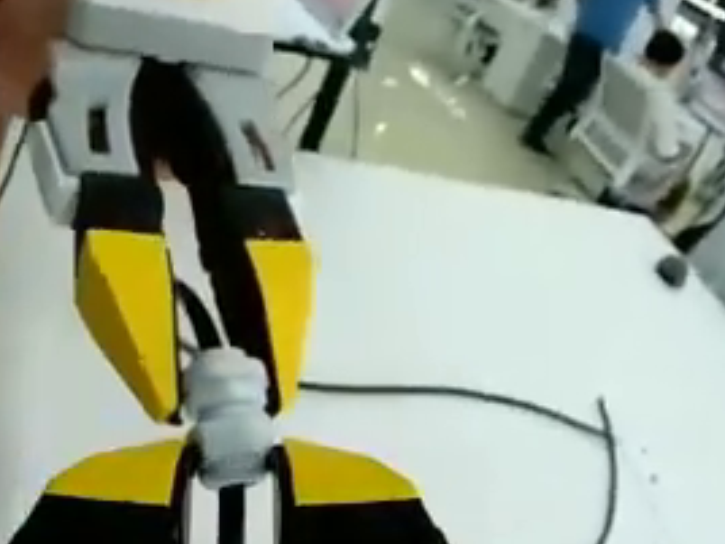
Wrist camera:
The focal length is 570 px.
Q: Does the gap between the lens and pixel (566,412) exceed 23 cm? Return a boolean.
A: true
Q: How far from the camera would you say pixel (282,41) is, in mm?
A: 573 mm
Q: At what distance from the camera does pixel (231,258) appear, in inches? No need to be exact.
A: 7 in
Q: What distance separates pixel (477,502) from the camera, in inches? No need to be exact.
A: 16 in
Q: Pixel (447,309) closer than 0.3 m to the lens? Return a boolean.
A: false
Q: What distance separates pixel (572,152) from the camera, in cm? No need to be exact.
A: 353 cm
